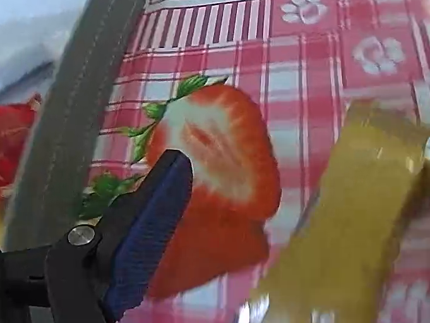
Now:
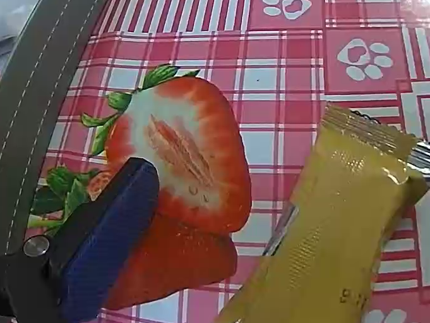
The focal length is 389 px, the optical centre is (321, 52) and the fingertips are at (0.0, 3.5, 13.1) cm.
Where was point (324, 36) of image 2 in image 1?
[340, 37]
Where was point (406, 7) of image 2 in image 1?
[416, 3]
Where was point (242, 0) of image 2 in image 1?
[262, 10]
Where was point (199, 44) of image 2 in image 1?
[225, 54]
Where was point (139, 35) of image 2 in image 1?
[169, 50]
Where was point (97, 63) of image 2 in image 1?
[133, 79]
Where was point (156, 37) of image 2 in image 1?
[185, 51]
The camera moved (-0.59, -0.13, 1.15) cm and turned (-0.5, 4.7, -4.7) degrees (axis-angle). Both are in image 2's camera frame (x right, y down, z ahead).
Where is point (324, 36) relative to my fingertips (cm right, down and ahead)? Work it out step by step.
Match in image 1: (340, 37)
Lens distortion: small
Corrected for the turn = (340, 37) rotated by (0.5, -4.7, 4.7) degrees = (309, 34)
Shift in x = 309 - 324 = -15 px
Pixels from centre = 309 - 321 = -12 px
Depth = (focal length × move right - pixels from centre × move ahead) / shift = (389 × (-0.59) - (-12) × 1.15) / (-15) = (-229.51 - (-13.8)) / (-15) = -215.71 / (-15) = 14.4 cm
Right of the camera = (x - centre x) × depth / focal length = (324 - 321) × 14.4 / 389 = 0.1 cm
Down from the camera = (y - centre y) × depth / focal length = (36 - 52) × 14.4 / 389 = -0.6 cm
Offset = (right, down, depth) - fingertips = (0.1, -0.6, 14.4) - (0.0, 3.5, 13.1) = (0.1, -4.1, 1.3) cm
Between the fingers? no
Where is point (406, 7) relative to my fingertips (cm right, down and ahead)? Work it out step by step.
Match in image 1: (416, 3)
Lens distortion: small
Corrected for the turn = (416, 3) rotated by (0.5, -4.7, 4.7) degrees = (387, 7)
Shift in x = 387 - 406 = -19 px
Pixels from centre = 387 - 321 = 66 px
Depth = (focal length × move right - pixels from centre × move ahead) / shift = (389 × (-0.59) - 66 × 1.15) / (-19) = (-229.51 - 75.9) / (-19) = -305.41 / (-19) = 16.1 cm
Right of the camera = (x - centre x) × depth / focal length = (406 - 321) × 16.1 / 389 = 3.5 cm
Down from the camera = (y - centre y) × depth / focal length = (7 - 52) × 16.1 / 389 = -1.9 cm
Offset = (right, down, depth) - fingertips = (3.5, -1.9, 16.1) - (0.0, 3.5, 13.1) = (3.5, -5.4, 3.0) cm
Between the fingers? no
